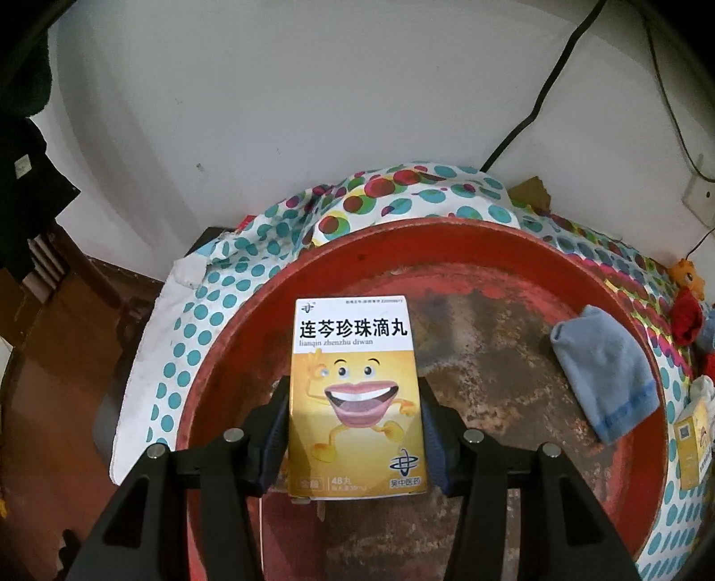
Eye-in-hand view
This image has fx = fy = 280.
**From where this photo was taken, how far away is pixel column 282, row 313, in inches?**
approx. 6.6 in

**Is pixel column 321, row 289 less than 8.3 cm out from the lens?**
no

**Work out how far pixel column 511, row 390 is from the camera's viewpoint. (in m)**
approx. 0.151 m

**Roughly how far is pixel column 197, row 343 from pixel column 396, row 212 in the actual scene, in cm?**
approx. 32.0 cm

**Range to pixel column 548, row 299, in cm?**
approx. 18.4 cm

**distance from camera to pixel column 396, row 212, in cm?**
approx. 21.2 cm

